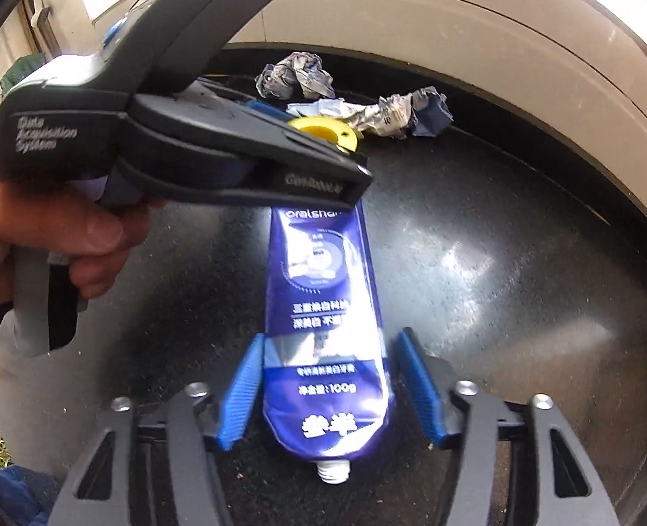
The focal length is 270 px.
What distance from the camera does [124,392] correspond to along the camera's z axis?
11.3 centimetres

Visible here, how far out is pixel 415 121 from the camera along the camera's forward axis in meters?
0.17

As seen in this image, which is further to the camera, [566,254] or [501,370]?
[566,254]

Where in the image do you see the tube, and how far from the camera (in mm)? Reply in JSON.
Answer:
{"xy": [326, 333], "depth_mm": 110}

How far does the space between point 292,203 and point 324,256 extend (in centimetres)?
4.7

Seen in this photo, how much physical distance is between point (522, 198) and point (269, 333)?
0.642ft

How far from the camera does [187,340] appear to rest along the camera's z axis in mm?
127

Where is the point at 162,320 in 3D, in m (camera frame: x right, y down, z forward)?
(-0.091, 0.032, 0.132)

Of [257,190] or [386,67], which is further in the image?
[386,67]

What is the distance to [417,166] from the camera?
17.4cm

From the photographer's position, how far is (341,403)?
9.3 cm

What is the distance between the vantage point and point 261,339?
0.365 ft

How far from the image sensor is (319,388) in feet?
0.32

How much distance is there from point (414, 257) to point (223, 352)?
11.2 cm

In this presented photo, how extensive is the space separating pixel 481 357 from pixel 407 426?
5.2 cm

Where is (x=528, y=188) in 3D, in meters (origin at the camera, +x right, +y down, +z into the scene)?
(0.162, -0.061, 0.167)

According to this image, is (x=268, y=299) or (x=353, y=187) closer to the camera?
(x=353, y=187)

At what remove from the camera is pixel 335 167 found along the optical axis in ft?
0.28
